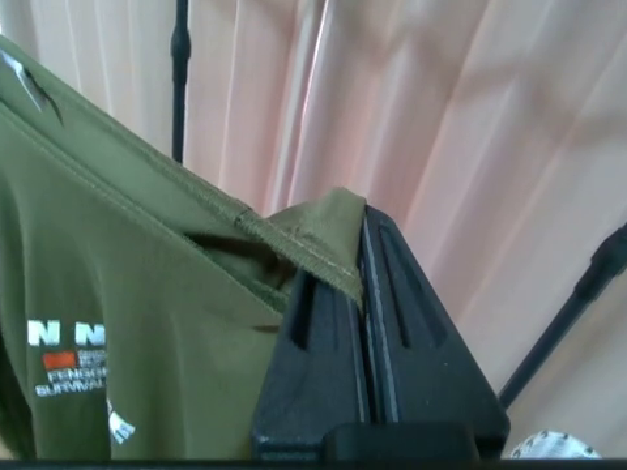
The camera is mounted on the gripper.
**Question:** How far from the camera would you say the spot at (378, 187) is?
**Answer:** about 35.4 inches

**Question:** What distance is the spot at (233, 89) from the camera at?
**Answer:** about 40.2 inches

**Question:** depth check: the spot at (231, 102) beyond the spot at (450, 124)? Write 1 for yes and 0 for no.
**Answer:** 1

